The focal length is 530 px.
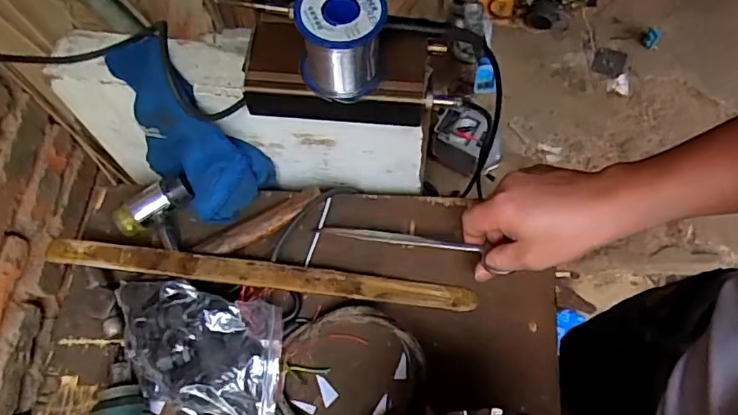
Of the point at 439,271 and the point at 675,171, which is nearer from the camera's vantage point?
the point at 675,171

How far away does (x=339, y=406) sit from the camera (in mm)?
455

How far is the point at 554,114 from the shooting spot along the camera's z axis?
1182 mm

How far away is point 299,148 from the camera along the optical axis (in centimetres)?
50.6

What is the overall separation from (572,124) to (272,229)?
2.965ft

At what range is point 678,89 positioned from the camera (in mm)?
1155

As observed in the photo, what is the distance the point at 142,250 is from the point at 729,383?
44.6 cm

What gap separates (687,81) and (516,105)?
363 millimetres

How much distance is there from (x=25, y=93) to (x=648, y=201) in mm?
639

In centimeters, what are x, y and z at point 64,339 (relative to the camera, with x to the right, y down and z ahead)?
(-27.5, 11.9, 47.8)

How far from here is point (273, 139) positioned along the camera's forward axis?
0.496m

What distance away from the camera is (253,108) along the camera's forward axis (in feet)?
1.366

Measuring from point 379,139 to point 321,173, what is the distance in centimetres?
9.5

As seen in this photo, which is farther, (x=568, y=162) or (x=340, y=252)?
(x=568, y=162)

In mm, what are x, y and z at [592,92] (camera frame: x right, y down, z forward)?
(500, -257, 1183)

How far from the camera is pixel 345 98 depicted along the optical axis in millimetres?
400

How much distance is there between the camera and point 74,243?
0.456m

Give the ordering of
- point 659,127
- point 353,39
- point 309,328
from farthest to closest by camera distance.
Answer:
1. point 659,127
2. point 309,328
3. point 353,39

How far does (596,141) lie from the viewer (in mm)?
1183

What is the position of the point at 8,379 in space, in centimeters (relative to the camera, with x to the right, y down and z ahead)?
(-42.4, 20.2, 62.0)

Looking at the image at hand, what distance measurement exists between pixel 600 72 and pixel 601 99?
0.200 feet

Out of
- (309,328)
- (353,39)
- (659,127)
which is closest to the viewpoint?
(353,39)

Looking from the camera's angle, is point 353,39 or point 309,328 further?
point 309,328
